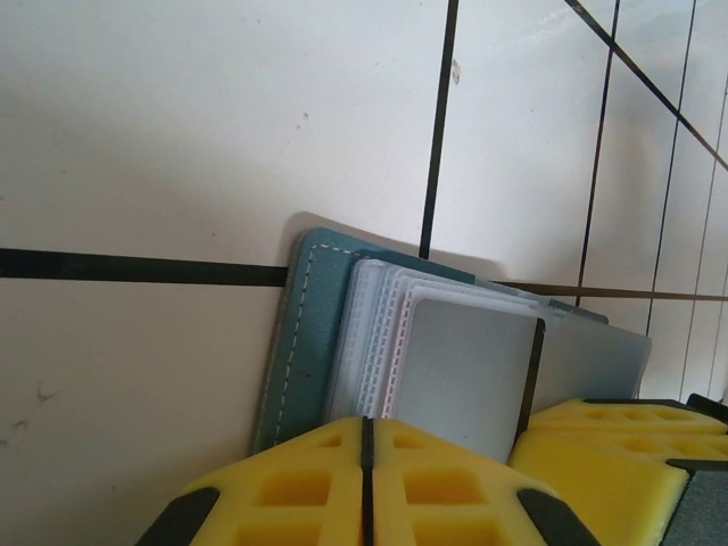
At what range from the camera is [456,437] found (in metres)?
0.115

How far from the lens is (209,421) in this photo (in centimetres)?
8.2

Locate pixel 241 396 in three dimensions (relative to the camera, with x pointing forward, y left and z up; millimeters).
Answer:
(86, 23, -23)

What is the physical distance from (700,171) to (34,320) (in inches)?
14.02

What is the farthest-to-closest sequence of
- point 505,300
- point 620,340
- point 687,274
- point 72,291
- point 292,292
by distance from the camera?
point 687,274 > point 620,340 > point 505,300 > point 292,292 > point 72,291

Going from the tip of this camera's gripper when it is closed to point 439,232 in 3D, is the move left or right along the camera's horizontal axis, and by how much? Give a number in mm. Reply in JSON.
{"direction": "right", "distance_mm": 19}

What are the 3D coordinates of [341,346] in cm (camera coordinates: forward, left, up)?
(9.2, 0.4, -1.4)

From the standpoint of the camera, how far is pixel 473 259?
5.16 inches

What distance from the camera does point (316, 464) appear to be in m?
0.071

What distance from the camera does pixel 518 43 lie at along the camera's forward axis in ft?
0.440

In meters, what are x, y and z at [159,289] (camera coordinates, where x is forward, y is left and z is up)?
(0.074, 0.033, -0.002)

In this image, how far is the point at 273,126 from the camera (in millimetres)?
84

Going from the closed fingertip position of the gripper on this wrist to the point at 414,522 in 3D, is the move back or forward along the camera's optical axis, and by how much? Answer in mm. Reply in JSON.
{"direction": "back", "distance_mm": 37}

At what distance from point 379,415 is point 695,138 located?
0.291 m

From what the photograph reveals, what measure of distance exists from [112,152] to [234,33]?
0.030m

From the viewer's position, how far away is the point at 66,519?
6.8 centimetres

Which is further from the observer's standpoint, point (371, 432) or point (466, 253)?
point (466, 253)

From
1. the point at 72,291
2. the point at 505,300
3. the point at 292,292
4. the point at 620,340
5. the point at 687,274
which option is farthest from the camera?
the point at 687,274

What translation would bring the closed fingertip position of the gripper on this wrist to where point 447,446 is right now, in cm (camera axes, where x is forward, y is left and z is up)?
(-1.7, -1.3, 0.5)

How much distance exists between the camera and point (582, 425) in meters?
0.132

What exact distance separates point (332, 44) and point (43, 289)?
68mm

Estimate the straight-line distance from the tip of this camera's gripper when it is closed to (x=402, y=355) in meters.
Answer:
0.019

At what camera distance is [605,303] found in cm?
20.4

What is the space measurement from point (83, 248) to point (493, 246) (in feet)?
0.354

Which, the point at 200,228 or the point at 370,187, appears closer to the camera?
the point at 200,228

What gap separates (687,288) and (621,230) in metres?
0.139
